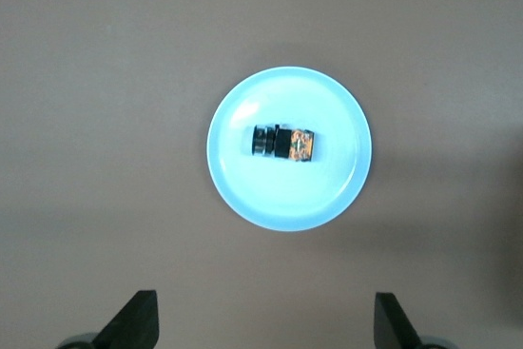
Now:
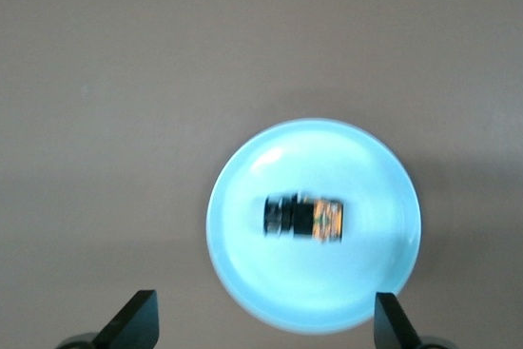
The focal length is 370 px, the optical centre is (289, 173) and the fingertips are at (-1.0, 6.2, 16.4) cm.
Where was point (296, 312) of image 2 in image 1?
[274, 216]
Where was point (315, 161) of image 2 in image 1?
[294, 100]
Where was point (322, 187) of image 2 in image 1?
[299, 121]
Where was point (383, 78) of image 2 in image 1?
[353, 39]
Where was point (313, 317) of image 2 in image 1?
[287, 220]
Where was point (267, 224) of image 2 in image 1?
[254, 146]
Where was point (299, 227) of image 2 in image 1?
[279, 151]
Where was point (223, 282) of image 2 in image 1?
[220, 193]
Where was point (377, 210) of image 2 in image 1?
[339, 140]
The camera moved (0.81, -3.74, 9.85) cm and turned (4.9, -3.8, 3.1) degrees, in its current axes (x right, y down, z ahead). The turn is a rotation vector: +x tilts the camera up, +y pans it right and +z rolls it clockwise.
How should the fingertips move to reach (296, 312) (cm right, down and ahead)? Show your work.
In image 1: (274, 216)
Lens distortion: small
Without the rotation = (274, 216) rotated by (-4.9, 3.8, -3.1) degrees = (302, 249)
Shift in y = 249 − 312 = -63 px
Pixels from centre = 249 − 173 = 76 px
Depth = (focal length × move down − pixels from centre × move ahead) ÷ shift = (370 × (-3.74) − 76 × 9.85) ÷ (-63) = (-1383.8 − 748.6) ÷ (-63) = -2132.4 ÷ (-63) = 33.8 cm
Right of the camera = (x − centre x) × depth ÷ focal length = (296 − 289) × 33.8 ÷ 370 = 0.6 cm
Down from the camera = (y − centre y) × depth ÷ focal length = (312 − 173) × 33.8 ÷ 370 = 12.7 cm
From the fingertips = (right, down, depth) − fingertips = (0.6, 12.7, 33.8) − (-1.0, 6.2, 16.4) = (1.6, 6.5, 17.4) cm
Between the fingers? no
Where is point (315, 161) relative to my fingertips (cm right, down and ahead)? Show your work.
In image 1: (294, 100)
Lens distortion: small
Without the rotation = (294, 100) rotated by (-4.9, 3.8, -3.1) degrees = (315, 131)
Shift in y = 131 − 161 = -30 px
Pixels from centre = 131 − 173 = -42 px
Depth = (focal length × move down − pixels from centre × move ahead) ÷ shift = (370 × (-3.74) − (-42) × 9.85) ÷ (-30) = (-1383.8 − (-413.7)) ÷ (-30) = -970.1 ÷ (-30) = 32.3 cm
Right of the camera = (x − centre x) × depth ÷ focal length = (315 − 289) × 32.3 ÷ 370 = 2.3 cm
Down from the camera = (y − centre y) × depth ÷ focal length = (161 − 173) × 32.3 ÷ 370 = -1.0 cm
From the fingertips = (right, down, depth) − fingertips = (2.3, -1.0, 32.3) − (-1.0, 6.2, 16.4) = (3.3, -7.2, 15.9) cm
Between the fingers? no
